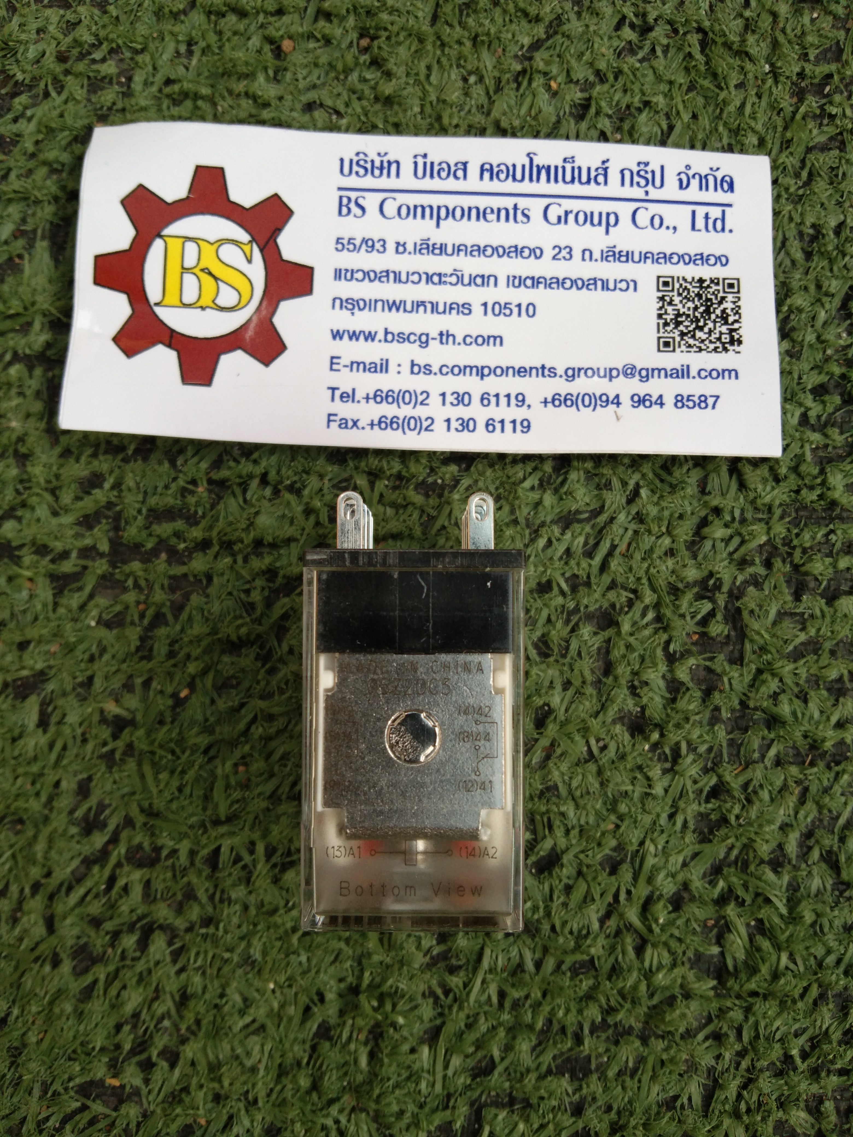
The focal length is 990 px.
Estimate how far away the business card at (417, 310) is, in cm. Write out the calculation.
Edges: (76, 274), (776, 310)
True size ~ 9.0 cm
Size in pixels = sqrt((776 - 76)**2 + (310 - 274)**2) = 701 px
Depth = focal length * true size / size in pixels = 990 * 9.0 / 701 = 12.7 cm
